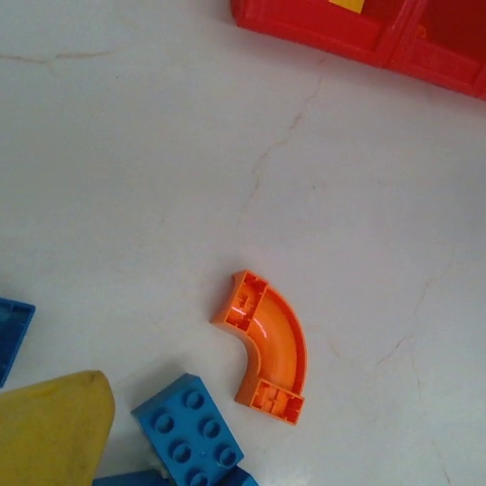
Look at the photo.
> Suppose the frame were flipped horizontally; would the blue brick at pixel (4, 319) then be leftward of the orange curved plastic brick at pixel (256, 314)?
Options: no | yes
no
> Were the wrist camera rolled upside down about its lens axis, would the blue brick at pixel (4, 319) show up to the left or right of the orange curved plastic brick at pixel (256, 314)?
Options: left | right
right
